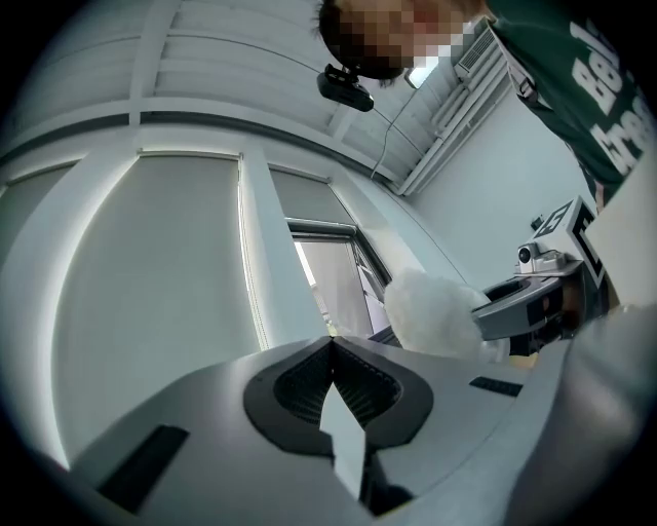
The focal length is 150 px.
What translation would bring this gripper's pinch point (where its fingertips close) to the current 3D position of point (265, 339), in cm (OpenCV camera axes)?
(-17.1, 14.9, 25.6)

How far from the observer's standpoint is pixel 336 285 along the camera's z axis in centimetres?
134.8

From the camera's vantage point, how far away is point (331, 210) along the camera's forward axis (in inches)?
44.40

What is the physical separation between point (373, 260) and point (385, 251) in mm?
106

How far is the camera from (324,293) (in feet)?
4.921

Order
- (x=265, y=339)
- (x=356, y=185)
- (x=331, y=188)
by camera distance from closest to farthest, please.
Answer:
1. (x=265, y=339)
2. (x=356, y=185)
3. (x=331, y=188)

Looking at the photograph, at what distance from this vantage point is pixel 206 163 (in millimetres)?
752

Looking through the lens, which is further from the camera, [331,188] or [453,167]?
[453,167]

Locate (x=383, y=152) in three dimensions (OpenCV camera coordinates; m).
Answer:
(0.672, -1.331, 1.589)

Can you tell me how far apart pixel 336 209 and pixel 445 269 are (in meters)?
0.981

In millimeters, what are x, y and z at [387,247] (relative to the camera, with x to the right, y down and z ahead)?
(399, -102, 996)

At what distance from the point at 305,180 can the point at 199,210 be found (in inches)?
36.22

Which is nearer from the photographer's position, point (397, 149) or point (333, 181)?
point (333, 181)

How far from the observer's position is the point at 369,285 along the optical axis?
107.7 cm

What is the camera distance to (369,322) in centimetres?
107.4

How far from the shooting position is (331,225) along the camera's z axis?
1014 millimetres

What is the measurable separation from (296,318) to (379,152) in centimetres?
212.7

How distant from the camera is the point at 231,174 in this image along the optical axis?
801 millimetres

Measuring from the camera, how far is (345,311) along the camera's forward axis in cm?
127.0

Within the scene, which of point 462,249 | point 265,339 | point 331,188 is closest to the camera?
point 265,339

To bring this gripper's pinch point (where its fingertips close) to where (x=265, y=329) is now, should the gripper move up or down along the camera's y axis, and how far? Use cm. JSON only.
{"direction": "down", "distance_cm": 11.7}

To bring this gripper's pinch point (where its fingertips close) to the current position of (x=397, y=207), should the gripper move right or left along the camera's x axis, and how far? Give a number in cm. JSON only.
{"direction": "right", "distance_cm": 70.1}

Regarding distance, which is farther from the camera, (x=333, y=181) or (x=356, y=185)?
(x=333, y=181)

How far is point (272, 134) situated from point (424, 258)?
1582 millimetres

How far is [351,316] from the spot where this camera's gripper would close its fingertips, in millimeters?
1184

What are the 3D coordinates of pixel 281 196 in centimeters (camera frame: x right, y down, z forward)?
(-29.6, -42.3, 93.2)

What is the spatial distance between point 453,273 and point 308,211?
1.276m
